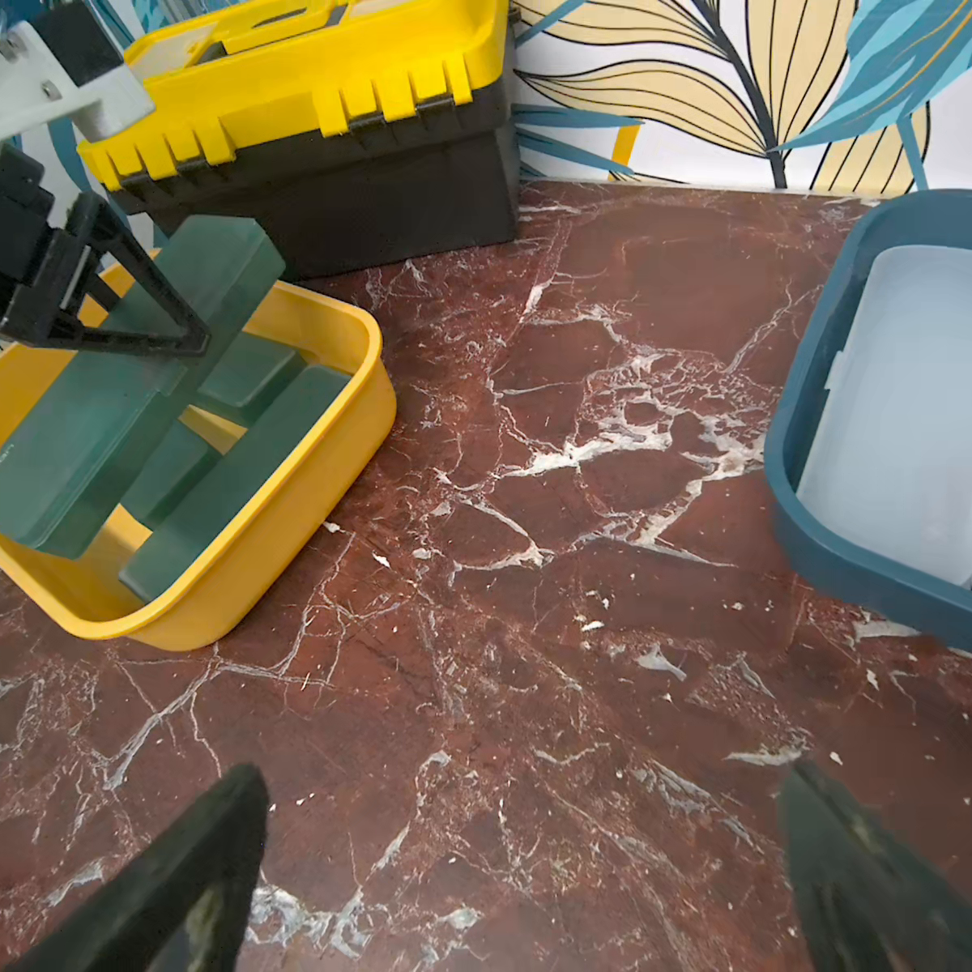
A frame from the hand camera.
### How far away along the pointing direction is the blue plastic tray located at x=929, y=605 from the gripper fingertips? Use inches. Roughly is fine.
Approx. 4 in.

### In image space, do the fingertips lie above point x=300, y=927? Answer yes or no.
Yes.

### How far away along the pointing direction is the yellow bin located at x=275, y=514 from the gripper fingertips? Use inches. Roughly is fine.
Approx. 9 in.

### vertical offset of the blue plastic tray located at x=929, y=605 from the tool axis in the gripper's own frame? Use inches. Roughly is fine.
2 in down.

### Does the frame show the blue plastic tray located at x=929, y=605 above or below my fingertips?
Above.

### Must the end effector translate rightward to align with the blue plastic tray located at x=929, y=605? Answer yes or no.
Yes.

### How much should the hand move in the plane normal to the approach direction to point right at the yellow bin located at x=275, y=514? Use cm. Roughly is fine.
15 cm left and 7 cm down.

